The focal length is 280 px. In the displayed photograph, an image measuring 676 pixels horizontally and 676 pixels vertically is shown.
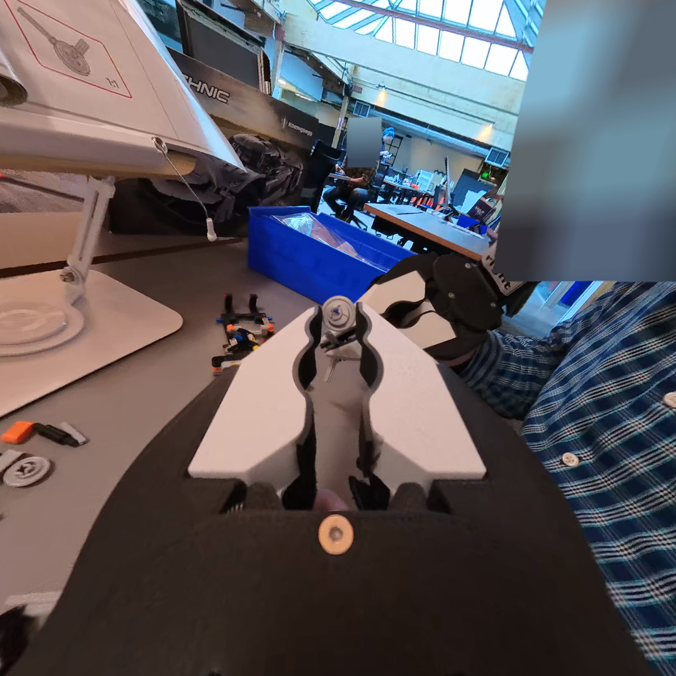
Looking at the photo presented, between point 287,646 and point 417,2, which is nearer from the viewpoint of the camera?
point 287,646

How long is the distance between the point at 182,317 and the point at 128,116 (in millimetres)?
195

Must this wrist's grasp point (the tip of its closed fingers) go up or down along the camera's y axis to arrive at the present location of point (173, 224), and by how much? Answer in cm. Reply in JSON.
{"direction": "up", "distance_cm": 19.0}

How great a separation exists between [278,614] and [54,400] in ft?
0.896

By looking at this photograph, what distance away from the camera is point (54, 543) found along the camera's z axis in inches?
6.12

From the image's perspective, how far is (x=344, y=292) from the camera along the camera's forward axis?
0.456 m

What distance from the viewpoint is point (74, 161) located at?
0.652ft

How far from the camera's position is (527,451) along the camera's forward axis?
67 millimetres

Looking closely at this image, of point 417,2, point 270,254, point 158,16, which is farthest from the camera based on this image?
point 417,2

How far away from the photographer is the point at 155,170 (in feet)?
0.843

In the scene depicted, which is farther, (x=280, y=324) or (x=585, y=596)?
(x=280, y=324)

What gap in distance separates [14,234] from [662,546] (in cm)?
69.9

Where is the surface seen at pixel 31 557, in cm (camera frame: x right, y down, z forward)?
(-16.1, 11.5, 14.9)

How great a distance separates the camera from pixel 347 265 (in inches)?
16.94

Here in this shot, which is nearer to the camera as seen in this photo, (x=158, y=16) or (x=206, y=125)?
(x=206, y=125)

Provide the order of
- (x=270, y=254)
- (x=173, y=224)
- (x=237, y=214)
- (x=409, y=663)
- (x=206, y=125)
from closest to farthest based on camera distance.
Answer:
(x=409, y=663) < (x=206, y=125) < (x=270, y=254) < (x=173, y=224) < (x=237, y=214)

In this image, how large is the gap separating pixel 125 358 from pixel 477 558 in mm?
317

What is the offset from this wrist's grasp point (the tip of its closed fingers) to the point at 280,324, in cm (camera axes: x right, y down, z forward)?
(-8.2, -0.4, 25.1)

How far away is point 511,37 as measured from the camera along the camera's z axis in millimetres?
4583

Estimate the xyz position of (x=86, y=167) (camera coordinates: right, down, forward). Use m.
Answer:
(-0.185, -0.126, 0.209)

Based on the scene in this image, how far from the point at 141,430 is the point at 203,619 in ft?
0.743

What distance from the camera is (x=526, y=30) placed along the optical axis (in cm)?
427.9

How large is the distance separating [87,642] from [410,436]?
6.3 centimetres

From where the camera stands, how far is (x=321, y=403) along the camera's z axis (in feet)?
0.997

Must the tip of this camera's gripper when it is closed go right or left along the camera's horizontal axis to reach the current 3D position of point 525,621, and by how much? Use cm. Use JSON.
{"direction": "right", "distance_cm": 2.6}

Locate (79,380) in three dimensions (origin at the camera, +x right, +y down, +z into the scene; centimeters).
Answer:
(-21.7, 3.5, 23.8)

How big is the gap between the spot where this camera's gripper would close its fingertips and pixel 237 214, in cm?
54.4
